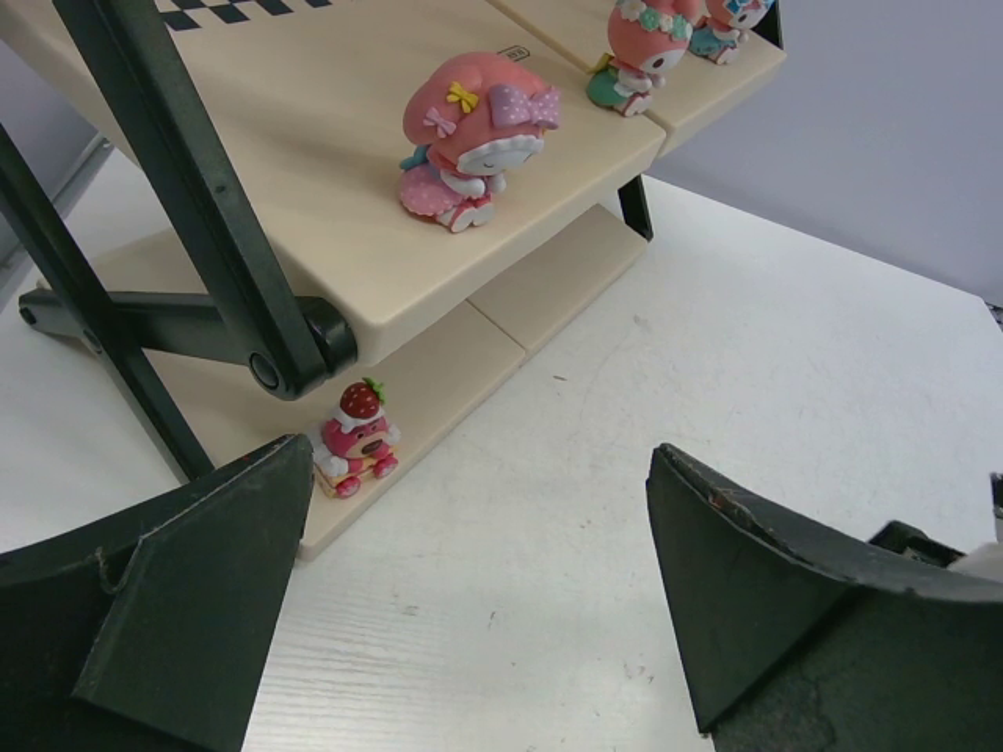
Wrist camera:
- In the real world, how wide is the pink toy seen at [481, 113]? No need to be exact.
- 4cm, roughly.
- In terms of distance to the camera, which is greater: the strawberry-topped bear seen at [356, 439] or the pink toy seen at [481, 113]?
- The strawberry-topped bear sits farther back.
- What length does the pink toy seen at [481, 113] have? No need to be exact.
- Probably 6cm.
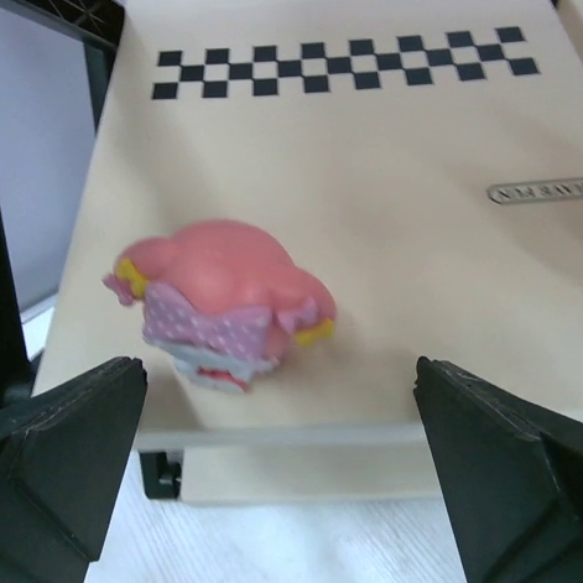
- In terms of distance to the camera, which is greater: the pink toy or the bottom board seen at [306, 472]?
- The bottom board sits farther back.
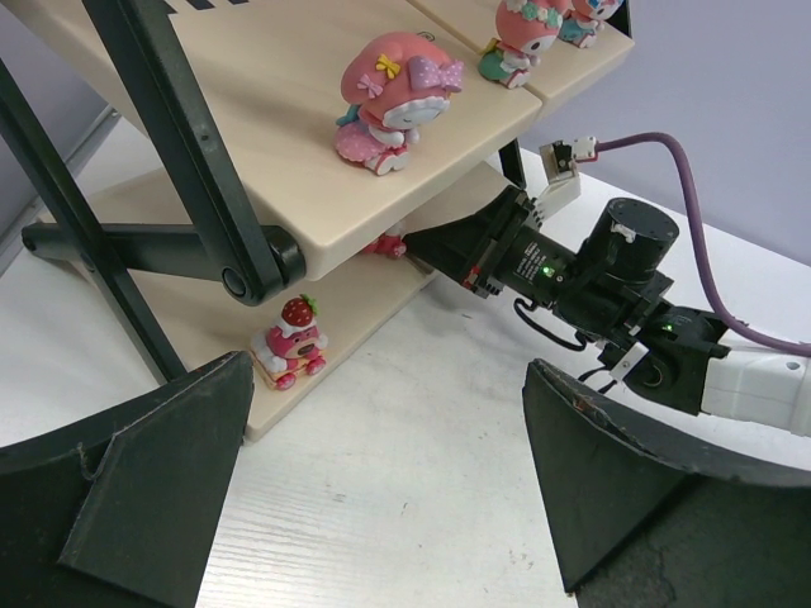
- In terms of distance to the camera, which is greater: the pink toy seen at [398, 85] or the strawberry-topped bear seen at [288, 348]?
- The strawberry-topped bear sits farther back.
